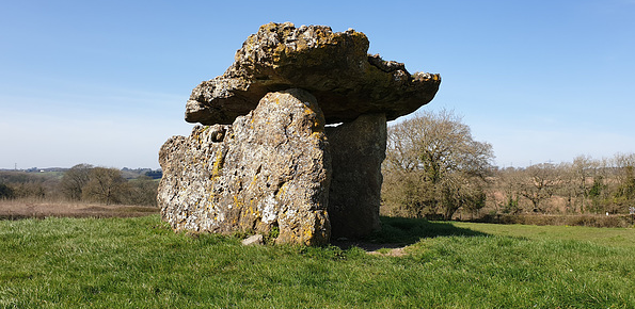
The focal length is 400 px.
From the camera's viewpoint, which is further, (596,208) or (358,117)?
(596,208)

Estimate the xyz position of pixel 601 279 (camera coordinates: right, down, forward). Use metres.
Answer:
(4.37, 1.93, 6.20)

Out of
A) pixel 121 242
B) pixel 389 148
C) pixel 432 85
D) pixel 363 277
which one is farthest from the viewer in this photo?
pixel 389 148

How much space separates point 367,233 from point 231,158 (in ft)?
14.4

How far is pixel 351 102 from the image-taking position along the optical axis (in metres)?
11.7

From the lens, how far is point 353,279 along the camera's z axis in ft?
20.9

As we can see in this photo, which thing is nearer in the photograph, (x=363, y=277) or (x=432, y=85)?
(x=363, y=277)

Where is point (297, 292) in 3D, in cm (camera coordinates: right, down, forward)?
(-28, 194, 564)

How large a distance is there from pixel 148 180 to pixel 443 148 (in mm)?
36302

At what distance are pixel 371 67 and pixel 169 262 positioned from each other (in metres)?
6.53

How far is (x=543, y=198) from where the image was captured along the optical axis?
4109 cm

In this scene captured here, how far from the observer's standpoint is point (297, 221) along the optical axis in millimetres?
8538

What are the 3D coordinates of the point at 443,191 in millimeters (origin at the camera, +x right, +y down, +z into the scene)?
(9384, 2738, 29944)

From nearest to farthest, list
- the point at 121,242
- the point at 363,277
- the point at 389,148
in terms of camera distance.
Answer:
1. the point at 363,277
2. the point at 121,242
3. the point at 389,148

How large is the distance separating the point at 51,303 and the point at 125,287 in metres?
0.92

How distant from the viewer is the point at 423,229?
12.9 metres

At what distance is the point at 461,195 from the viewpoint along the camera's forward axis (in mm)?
29730

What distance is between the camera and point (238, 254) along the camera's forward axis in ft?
24.9

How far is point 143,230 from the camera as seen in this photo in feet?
34.7

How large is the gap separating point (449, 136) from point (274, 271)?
27194 millimetres

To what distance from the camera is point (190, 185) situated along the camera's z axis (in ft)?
36.4

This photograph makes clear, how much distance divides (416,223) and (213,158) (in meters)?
8.33

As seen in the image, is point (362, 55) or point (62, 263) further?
point (362, 55)
